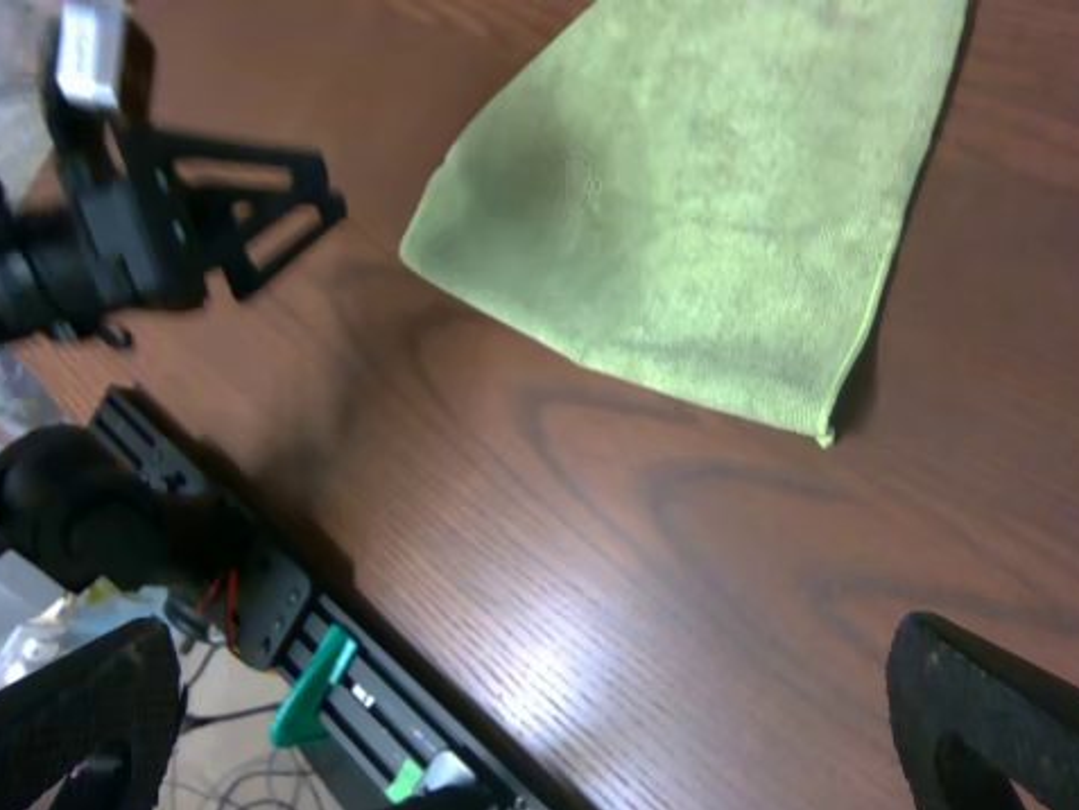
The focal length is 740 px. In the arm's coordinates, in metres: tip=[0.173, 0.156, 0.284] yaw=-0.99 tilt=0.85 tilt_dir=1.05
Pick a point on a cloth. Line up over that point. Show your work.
Cloth: pixel (661, 207)
Spot straight below the gripper: (808, 646)
Offset right in the picture ≈ -0.058 m
Offset up in the picture ≈ 0.249 m
Picture right, in the arm's axes = (cos(yaw), sin(yaw)) = (cos(-0.99), sin(-0.99)) = (0.549, -0.836)
Picture up, in the arm's axes = (-sin(yaw), cos(yaw)) = (0.836, 0.549)
Move = offset right × picture right + offset up × picture up = -0.058 × (0.549, -0.836) + 0.249 × (0.836, 0.549) = (0.176, 0.185) m
New position = tip + move = (0.173, 0.156) + (0.176, 0.185) = (0.349, 0.341) m
Length of the move = √(0.176² + 0.185²) = 0.255 m
Lined up already (within 0.02 m)? 0.255 ≥ 0.02, so no
